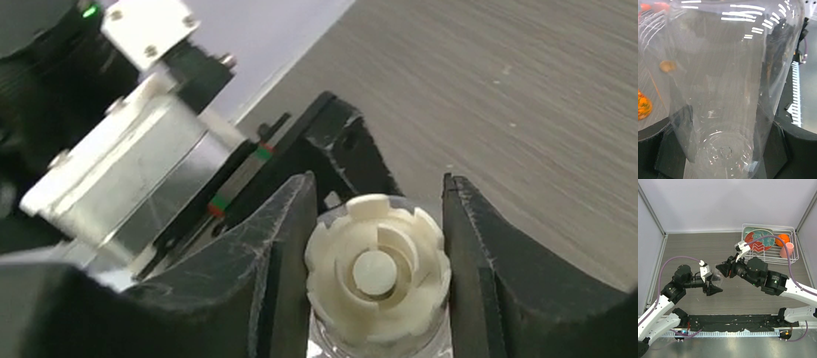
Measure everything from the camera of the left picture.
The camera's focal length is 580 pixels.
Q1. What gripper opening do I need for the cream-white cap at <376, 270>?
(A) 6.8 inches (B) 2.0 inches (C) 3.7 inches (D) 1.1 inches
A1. D

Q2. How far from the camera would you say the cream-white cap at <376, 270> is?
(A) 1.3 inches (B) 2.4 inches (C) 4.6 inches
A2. C

